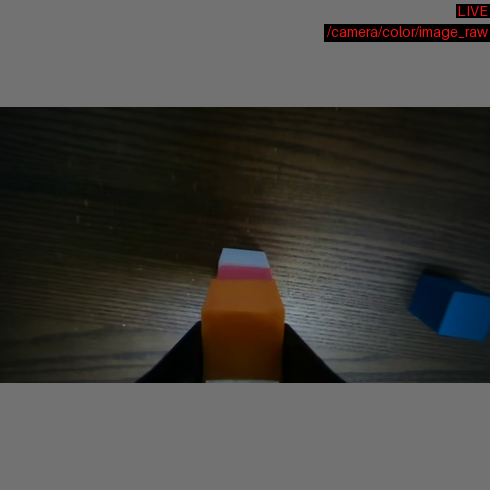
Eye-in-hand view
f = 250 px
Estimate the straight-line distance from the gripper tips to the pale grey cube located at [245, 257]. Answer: Around 2.0 inches
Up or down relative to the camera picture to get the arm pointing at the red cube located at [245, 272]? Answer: Up
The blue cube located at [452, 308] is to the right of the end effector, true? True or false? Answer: True
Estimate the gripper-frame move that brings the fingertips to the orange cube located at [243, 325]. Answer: 0.0 inches to the right, 0.6 inches up, 0.4 inches back
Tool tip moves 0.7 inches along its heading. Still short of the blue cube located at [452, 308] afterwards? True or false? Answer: True
